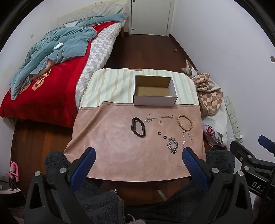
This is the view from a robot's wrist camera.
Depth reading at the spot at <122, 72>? 55.1 cm
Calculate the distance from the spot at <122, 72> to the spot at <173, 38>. 203.9 cm
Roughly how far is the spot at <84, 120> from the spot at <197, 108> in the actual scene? 52.9 cm
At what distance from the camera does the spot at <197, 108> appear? 46.2 cm
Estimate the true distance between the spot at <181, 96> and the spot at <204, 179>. 48.6 cm
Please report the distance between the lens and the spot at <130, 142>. 38.7 cm
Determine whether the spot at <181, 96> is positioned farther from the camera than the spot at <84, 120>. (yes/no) yes
